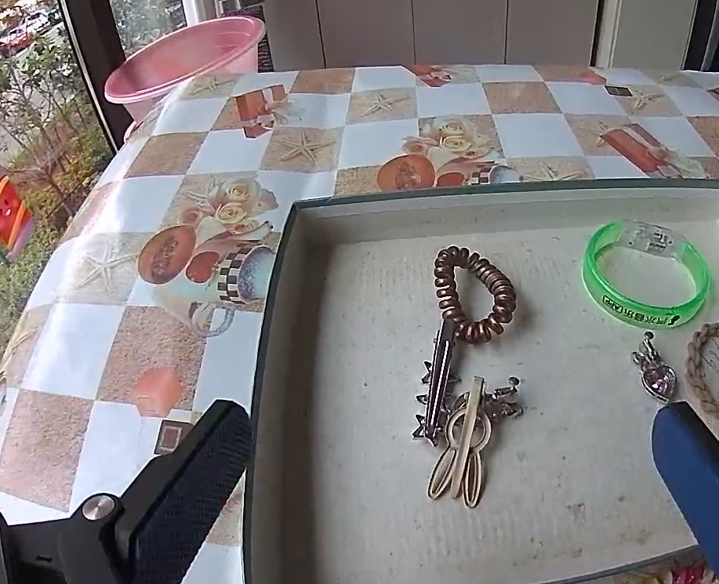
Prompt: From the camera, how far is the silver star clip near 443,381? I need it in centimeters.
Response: I'd say 21.8 centimetres.

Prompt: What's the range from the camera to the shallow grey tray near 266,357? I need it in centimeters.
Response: Looks like 21.6 centimetres.

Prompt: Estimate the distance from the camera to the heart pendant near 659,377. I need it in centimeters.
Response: It's 19.8 centimetres away.

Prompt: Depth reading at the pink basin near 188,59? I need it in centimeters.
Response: The pink basin near 188,59 sits about 107.0 centimetres away.

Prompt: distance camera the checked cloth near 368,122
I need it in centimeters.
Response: Close to 39.8 centimetres.

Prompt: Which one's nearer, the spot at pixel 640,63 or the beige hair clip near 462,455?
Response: It's the beige hair clip near 462,455.

